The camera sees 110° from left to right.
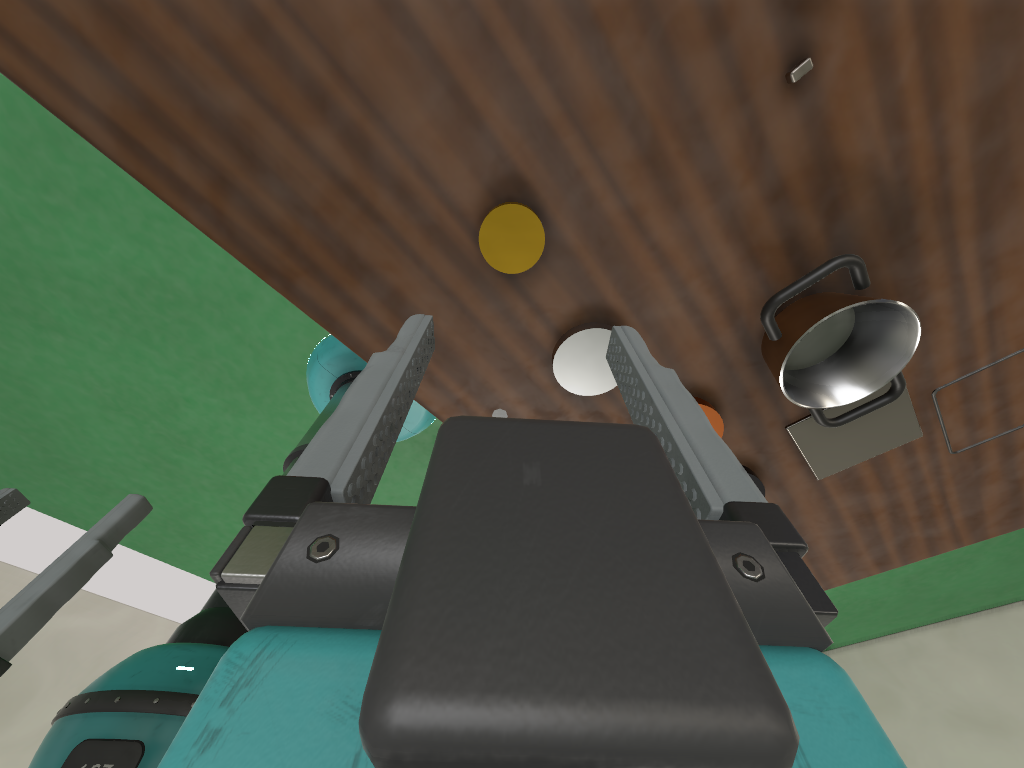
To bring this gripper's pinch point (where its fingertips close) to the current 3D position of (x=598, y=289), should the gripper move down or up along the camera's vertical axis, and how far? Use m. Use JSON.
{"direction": "up", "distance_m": 0.068}

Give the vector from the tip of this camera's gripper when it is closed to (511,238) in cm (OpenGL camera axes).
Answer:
(-0.5, 10.1, -13.6)

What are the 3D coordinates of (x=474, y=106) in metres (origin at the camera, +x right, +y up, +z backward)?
(-0.028, 0.206, -0.266)

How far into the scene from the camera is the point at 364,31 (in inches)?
9.62

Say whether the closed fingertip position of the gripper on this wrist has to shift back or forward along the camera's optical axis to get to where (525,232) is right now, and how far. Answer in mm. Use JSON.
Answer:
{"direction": "forward", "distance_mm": 133}

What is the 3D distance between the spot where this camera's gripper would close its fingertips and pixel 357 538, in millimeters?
123

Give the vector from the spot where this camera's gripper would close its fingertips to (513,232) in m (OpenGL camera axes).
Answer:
(-0.003, 0.105, -0.133)

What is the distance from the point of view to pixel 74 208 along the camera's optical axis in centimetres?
105.7

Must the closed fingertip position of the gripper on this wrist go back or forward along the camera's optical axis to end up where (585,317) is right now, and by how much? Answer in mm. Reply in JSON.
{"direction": "forward", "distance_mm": 189}

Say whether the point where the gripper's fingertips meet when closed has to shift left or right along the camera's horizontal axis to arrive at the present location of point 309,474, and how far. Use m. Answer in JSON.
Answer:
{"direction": "left", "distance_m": 0.050}

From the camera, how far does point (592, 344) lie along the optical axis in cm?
35.7

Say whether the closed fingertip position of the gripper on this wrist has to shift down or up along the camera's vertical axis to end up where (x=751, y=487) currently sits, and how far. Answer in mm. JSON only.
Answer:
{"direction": "down", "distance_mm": 46}

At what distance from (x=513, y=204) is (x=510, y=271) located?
0.176 ft

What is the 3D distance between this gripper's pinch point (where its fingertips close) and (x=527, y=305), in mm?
191

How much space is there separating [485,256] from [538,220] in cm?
5.3

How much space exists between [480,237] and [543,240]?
0.175 feet

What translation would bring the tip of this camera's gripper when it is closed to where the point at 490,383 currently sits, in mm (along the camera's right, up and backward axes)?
(-29, -21, -233)

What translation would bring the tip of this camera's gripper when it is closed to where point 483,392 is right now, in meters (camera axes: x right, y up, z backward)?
(-0.037, -0.032, -0.240)

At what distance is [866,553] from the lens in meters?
0.570

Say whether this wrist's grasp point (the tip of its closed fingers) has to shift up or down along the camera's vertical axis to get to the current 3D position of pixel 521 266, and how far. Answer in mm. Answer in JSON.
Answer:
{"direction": "up", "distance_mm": 81}
